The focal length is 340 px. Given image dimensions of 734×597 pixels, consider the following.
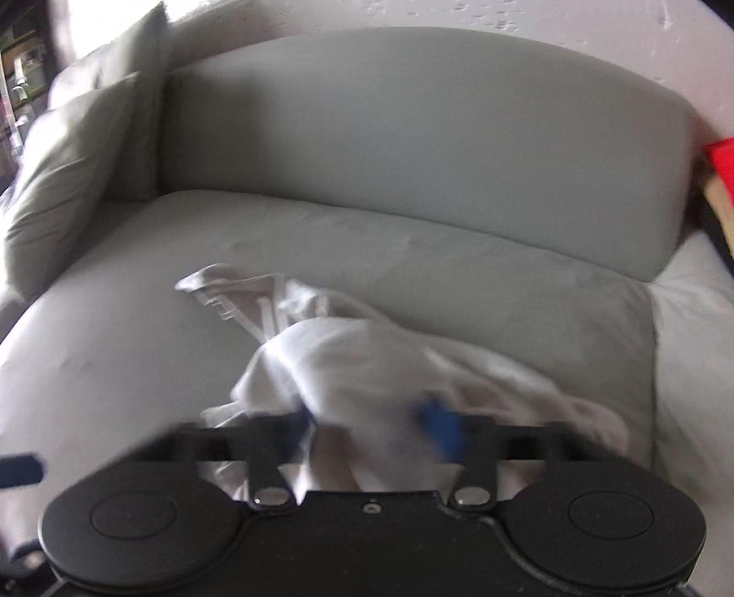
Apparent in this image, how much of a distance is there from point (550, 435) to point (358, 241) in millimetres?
351

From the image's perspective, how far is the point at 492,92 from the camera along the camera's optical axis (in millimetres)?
348

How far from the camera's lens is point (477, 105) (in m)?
0.36

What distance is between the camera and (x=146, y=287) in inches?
14.99

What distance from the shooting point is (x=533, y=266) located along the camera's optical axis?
0.35 m

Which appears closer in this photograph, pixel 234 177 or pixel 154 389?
pixel 154 389

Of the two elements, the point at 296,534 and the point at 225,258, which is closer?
the point at 296,534

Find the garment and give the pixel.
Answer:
[367, 354]

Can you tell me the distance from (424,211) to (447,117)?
0.450 feet

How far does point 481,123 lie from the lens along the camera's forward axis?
1.217 feet

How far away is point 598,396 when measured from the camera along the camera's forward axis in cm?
24.0

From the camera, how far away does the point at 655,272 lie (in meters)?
0.34

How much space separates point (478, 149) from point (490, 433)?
16.02 inches

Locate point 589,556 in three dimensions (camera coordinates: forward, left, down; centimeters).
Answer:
(3.6, -3.4, 3.8)

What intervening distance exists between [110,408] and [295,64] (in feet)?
1.82

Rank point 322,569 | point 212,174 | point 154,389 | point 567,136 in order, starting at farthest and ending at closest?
point 212,174, point 567,136, point 154,389, point 322,569

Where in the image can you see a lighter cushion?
(688, 345)

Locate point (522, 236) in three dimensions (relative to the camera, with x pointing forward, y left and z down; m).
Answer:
(0.406, -0.189, -0.109)

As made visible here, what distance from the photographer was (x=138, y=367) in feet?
0.94
